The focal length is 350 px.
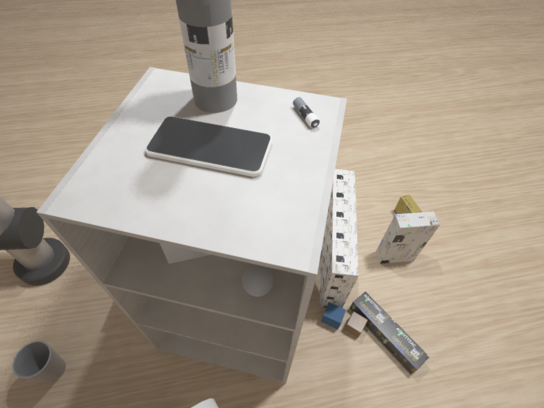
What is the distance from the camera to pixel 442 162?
1.165m

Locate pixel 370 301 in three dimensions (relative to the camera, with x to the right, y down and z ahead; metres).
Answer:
(0.230, 0.228, 0.830)

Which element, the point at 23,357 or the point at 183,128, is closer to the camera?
the point at 183,128

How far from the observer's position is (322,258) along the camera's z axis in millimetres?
918

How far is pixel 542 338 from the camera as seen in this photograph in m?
0.828

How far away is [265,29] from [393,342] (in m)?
1.452

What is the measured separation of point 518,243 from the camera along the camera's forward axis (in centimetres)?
98.2

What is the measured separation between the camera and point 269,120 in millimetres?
469

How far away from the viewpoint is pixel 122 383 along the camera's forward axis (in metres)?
0.750

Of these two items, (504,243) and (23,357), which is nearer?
(23,357)

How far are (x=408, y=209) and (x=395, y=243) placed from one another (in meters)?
0.158

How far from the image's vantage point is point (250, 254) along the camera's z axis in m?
0.348

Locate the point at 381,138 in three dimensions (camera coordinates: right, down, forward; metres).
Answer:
(0.377, -0.226, 1.225)

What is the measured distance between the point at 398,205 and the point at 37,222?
2.997 ft

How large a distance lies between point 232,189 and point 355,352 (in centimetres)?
58.3

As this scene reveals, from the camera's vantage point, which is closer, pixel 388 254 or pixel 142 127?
pixel 142 127

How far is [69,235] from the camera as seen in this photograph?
0.418 meters
